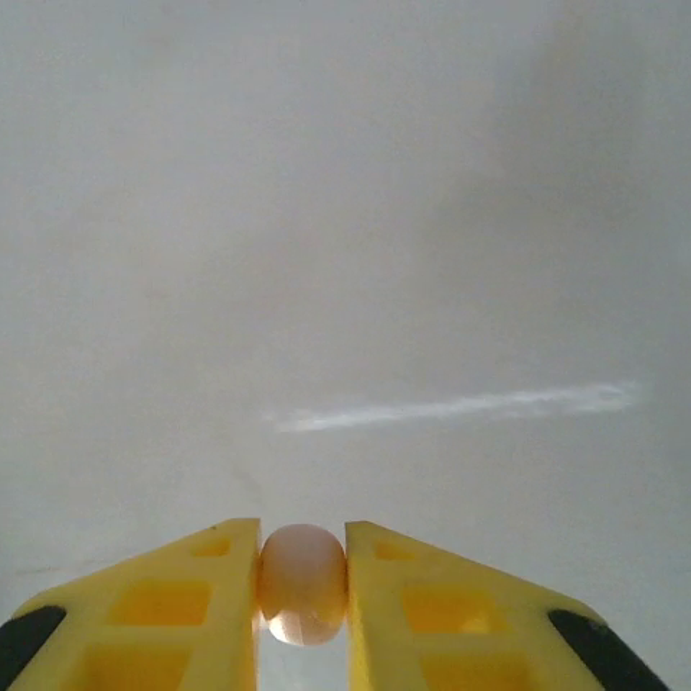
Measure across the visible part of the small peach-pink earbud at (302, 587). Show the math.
Real size ≈ 1.5 cm
Edges: (302, 524), (302, 645)
Size in pixels = 645 - 524 = 121 px
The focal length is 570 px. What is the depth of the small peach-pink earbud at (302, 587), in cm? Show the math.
Depth = focal length × real size / size in pixels = 570 × 1.5 / 121 = 7.1 cm
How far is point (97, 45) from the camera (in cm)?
16.4
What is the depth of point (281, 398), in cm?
18.5
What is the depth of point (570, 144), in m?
0.128
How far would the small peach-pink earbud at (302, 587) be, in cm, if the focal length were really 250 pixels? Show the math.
Depth = focal length × real size / size in pixels = 250 × 1.5 / 121 = 3.1 cm
